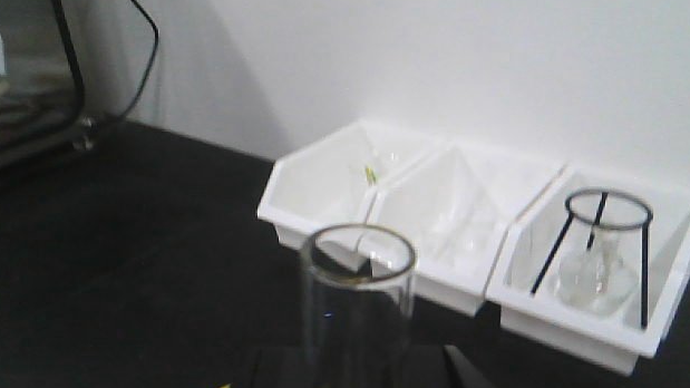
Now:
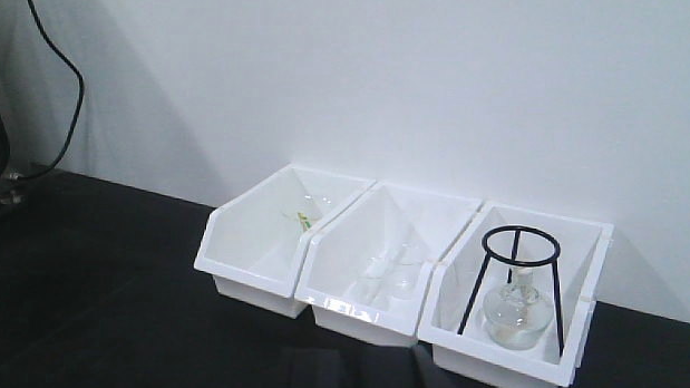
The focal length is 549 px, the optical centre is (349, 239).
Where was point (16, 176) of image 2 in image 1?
[89, 123]
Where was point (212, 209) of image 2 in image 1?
[277, 159]
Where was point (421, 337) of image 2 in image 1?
[490, 297]
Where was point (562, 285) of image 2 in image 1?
[650, 254]
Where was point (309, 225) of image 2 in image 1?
[375, 181]
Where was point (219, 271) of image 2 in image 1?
[281, 220]
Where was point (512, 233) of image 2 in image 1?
[598, 196]
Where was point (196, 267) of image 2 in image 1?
[259, 214]
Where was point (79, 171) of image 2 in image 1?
[149, 121]
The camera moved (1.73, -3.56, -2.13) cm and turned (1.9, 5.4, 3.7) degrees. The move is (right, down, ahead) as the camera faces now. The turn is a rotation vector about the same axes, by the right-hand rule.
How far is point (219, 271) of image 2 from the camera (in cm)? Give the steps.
In image 1: (281, 220)
Lens distortion: small
With the camera's turn undone = (281, 220) rotated by (-1.9, -5.4, -3.7) degrees = (227, 244)
Parallax in y = 244 - 271 = -27 px
Pixels from centre = 244 - 239 = 5 px
Depth = (focal length * move down - pixels from centre * move ahead) / parallax = (549 * (-3.56) - 5 * (-2.13)) / (-27) = (-1954.44 - (-10.65)) / (-27) = -1943.79 / (-27) = 72.0 cm
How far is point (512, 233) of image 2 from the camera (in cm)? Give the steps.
In image 1: (598, 196)
Lens distortion: small
With the camera's turn undone = (598, 196) rotated by (-1.9, -5.4, -3.7) degrees = (535, 202)
Parallax in y = 202 - 233 = -31 px
Pixels from centre = 202 - 239 = -37 px
Depth = (focal length * move down - pixels from centre * move ahead) / parallax = (549 * (-3.56) - (-37) * (-2.13)) / (-31) = (-1954.44 - 78.81) / (-31) = -2033.25 / (-31) = 65.6 cm
